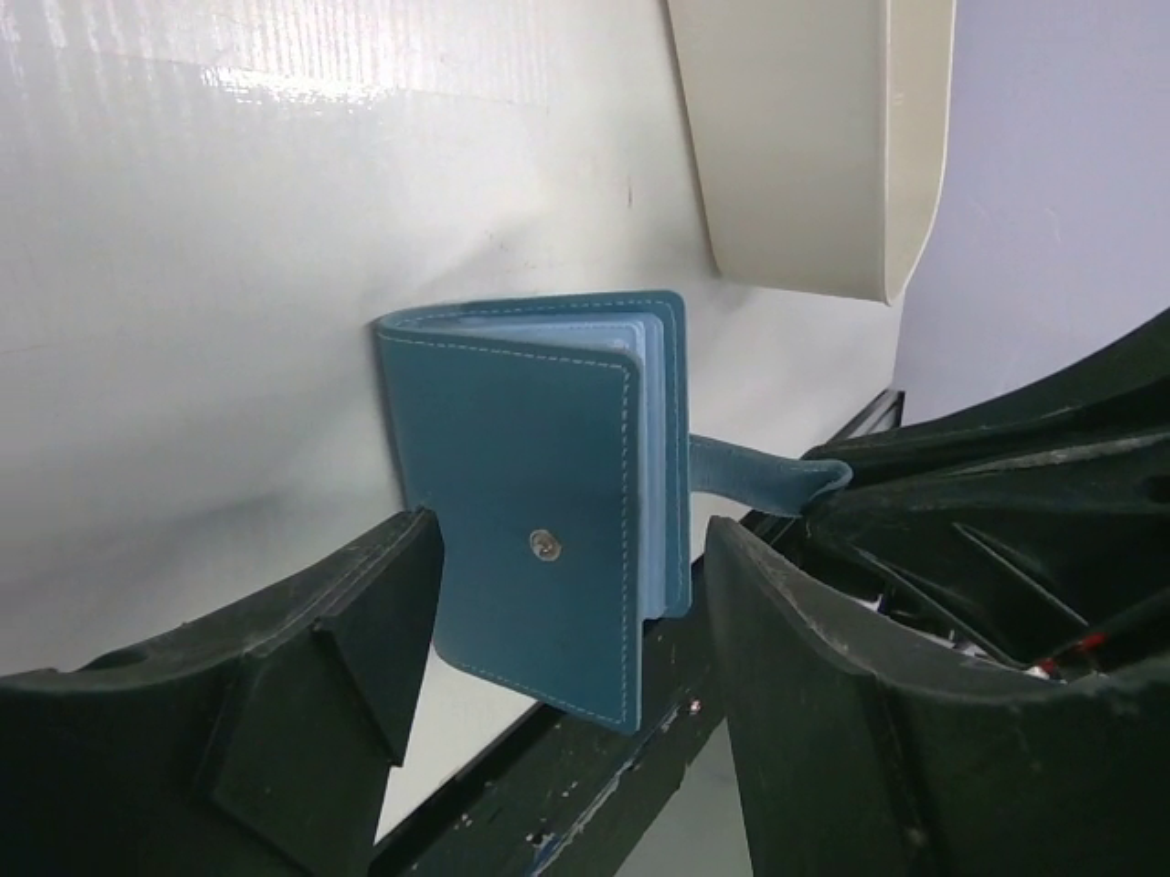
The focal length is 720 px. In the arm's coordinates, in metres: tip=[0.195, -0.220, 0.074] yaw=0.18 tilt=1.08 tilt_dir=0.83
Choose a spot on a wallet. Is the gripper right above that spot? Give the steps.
Wallet: pixel (545, 443)
Spot straight below the gripper: (352, 456)
Error right in the picture ≈ 0.014 m
Error up in the picture ≈ 0.010 m
Picture right, in the arm's axes = (cos(yaw), sin(yaw)) = (cos(0.18), sin(0.18)) = (0.984, 0.179)
Picture up, in the arm's axes = (-sin(yaw), cos(yaw)) = (-0.179, 0.984)
Move = error right × picture right + error up × picture up = 0.014 × (0.984, 0.179) + 0.010 × (-0.179, 0.984) = (0.012, 0.012) m
New position = tip + move = (0.195, -0.220) + (0.012, 0.012) = (0.207, -0.208) m
Length of the move = √(0.012² + 0.012²) = 0.017 m
Lined up (within 0.02 m)? 0.017 < 0.02, so yes
